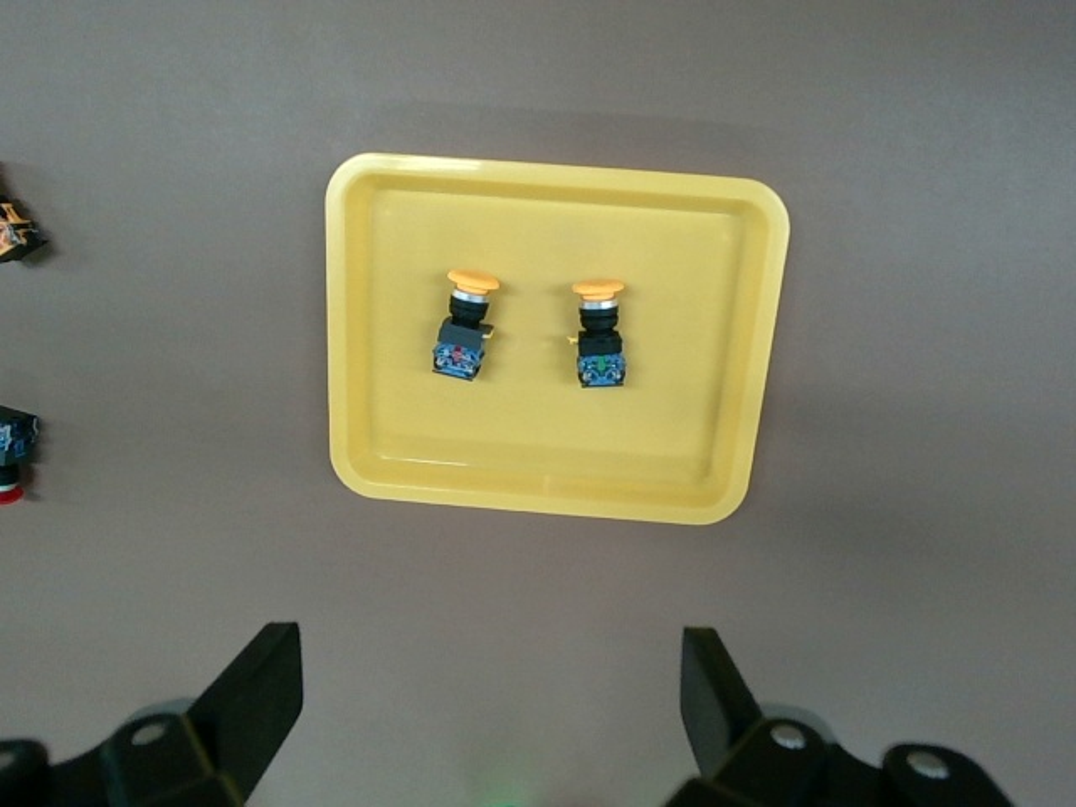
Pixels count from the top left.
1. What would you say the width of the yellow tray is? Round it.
~0.33 metres.
